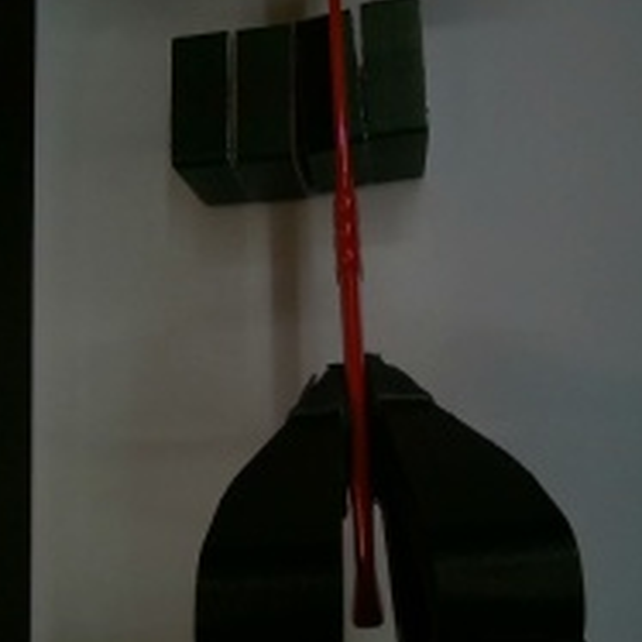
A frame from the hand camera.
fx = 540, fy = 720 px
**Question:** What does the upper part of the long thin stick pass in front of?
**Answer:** A dark block with slots

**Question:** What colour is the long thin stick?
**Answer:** Red

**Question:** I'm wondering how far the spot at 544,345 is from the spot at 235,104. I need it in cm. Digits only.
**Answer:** 11.5

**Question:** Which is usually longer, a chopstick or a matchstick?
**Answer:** A chopstick

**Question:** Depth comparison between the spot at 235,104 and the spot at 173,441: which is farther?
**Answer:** spot at 173,441

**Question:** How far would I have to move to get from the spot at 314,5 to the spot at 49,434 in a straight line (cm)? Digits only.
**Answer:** 15.0

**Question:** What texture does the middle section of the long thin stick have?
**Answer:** Bumpy or ridged

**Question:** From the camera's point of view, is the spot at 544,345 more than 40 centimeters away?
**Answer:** No.

